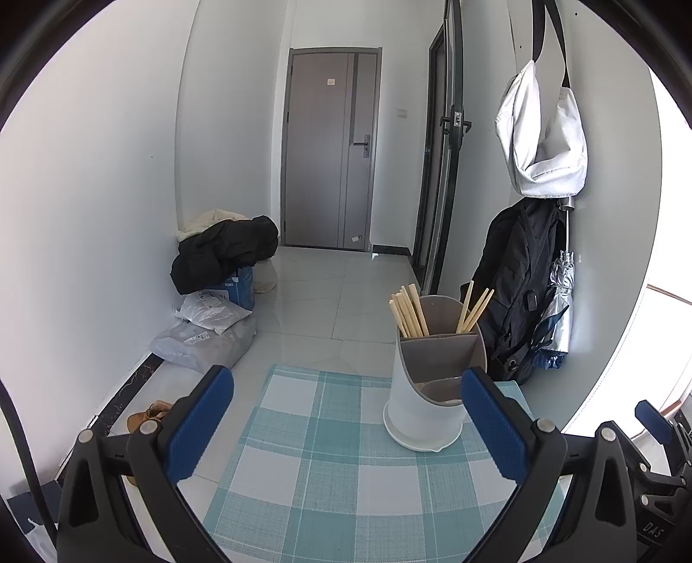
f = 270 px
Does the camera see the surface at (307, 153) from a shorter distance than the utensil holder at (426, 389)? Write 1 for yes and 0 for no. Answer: 0
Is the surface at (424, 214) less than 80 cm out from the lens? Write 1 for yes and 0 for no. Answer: 0
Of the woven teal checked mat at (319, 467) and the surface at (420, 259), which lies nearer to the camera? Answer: The woven teal checked mat at (319, 467)
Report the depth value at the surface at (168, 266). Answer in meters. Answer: Roughly 0.984 m
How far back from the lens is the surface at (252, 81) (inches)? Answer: Roughly 54.8 in
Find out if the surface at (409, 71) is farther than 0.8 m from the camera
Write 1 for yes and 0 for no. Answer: 1
